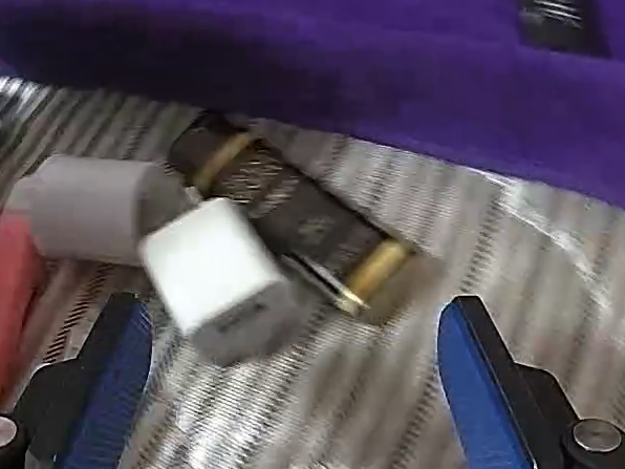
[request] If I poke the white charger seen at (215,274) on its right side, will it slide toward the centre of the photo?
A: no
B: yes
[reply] A: no
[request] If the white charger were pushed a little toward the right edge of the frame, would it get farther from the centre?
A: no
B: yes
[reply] A: no
